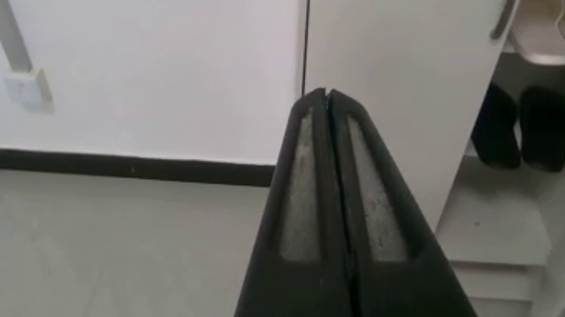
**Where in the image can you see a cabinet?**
(414, 14)

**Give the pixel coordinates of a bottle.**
This photo doesn't show any bottle.

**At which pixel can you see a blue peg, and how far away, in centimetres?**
I can't answer that: there isn't a blue peg in the photo.

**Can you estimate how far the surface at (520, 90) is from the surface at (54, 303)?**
roughly 100.8 centimetres

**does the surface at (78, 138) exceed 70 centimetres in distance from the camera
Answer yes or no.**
yes

